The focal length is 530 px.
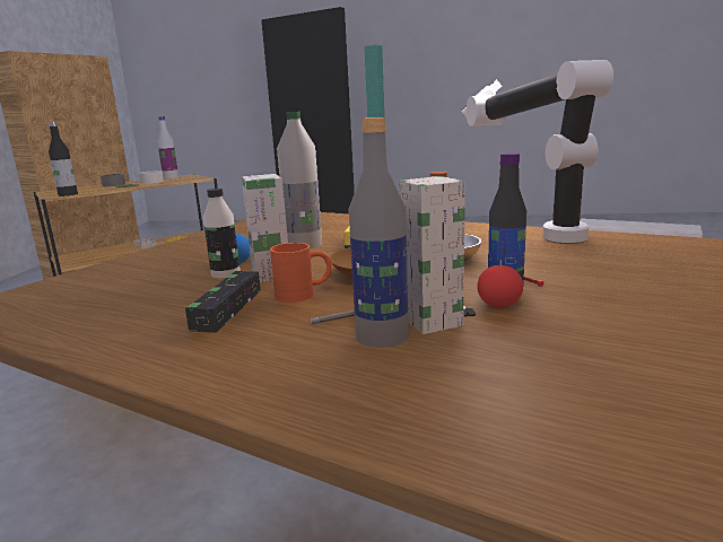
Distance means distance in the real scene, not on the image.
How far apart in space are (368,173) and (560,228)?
0.661 metres

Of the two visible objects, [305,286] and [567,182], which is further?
[567,182]

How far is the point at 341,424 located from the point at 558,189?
2.764 ft

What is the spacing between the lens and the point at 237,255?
1.072 metres

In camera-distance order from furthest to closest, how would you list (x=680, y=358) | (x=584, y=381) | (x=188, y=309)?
1. (x=188, y=309)
2. (x=680, y=358)
3. (x=584, y=381)

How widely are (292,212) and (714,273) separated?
2.789ft

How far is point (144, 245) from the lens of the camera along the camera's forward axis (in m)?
2.555

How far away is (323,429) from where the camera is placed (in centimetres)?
54.2

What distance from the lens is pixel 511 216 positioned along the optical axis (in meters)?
0.845

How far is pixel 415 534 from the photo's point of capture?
118.3cm

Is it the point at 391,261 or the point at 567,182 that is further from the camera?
the point at 567,182

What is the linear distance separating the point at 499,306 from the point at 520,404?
10.65 inches

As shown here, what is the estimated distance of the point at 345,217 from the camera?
1575 millimetres

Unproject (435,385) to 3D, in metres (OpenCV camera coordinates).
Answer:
(0.087, 0.134, 0.615)

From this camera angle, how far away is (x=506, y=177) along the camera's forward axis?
2.767 ft

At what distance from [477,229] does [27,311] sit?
0.994 metres

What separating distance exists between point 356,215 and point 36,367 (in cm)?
50.3

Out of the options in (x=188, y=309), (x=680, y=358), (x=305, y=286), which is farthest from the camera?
(x=305, y=286)

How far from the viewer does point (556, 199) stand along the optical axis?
1181 millimetres

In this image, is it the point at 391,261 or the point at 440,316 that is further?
the point at 440,316

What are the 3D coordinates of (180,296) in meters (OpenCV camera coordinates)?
(-0.332, 0.047, 0.961)

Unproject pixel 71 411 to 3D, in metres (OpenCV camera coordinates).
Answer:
(-0.968, 0.470, 1.754)

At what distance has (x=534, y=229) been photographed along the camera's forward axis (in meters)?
1.313
